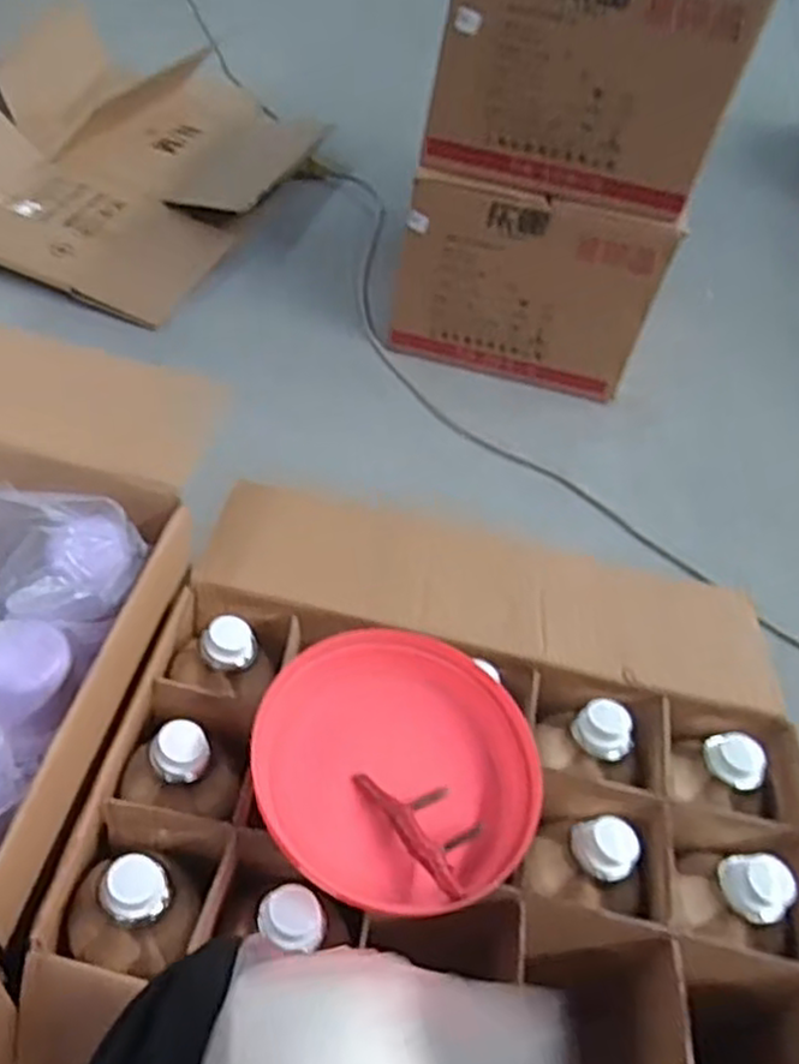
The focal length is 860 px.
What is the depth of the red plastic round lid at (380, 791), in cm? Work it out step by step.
Edges: (250, 774), (542, 774)
Real span ≈ 24.0 cm
Span in pixels = 542 - 250 = 292 px
Distance from the camera = focal length × real span / span in pixels = 860 × 24.0 / 292 = 70.7 cm
